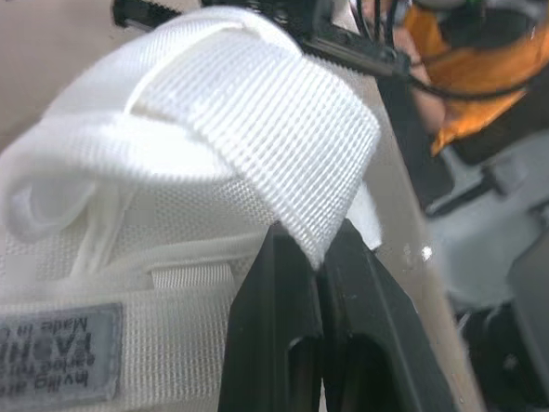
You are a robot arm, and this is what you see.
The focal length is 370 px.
* **camera range to the point at 72,391:** 64 mm
* **viewer distance to the point at 203,226:** 104 mm
* **the point at 428,245 or the point at 304,263 farther away:** the point at 428,245
* **the point at 145,289 distance from lens:** 86 mm
* **the point at 145,289–the point at 72,391 distance:** 26 mm
* **the point at 189,334 depth:** 81 mm
* **the point at 189,334 → the point at 304,263 length:** 34 mm
